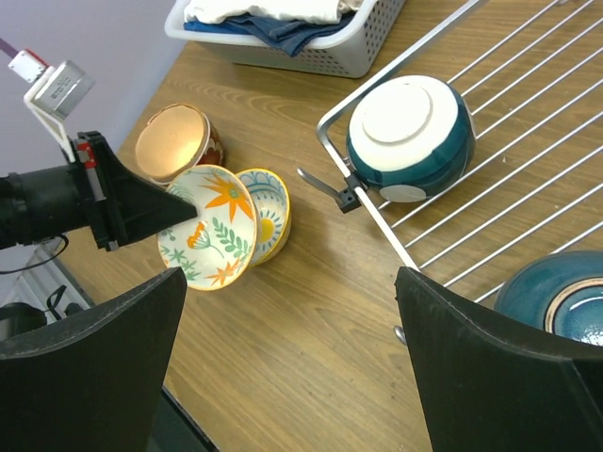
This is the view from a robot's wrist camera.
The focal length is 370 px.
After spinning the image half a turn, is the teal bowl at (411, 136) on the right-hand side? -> No
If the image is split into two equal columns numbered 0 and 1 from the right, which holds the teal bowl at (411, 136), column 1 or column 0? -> Column 0
